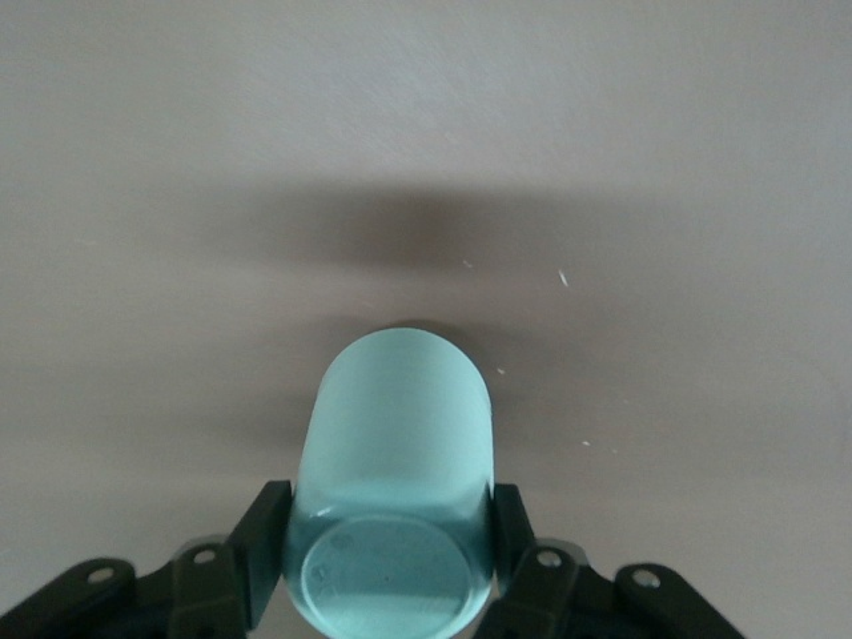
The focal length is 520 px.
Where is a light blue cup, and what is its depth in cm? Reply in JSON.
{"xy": [389, 535], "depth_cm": 12.7}
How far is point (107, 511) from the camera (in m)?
0.255
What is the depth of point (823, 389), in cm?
23.5
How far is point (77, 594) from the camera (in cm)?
10.0
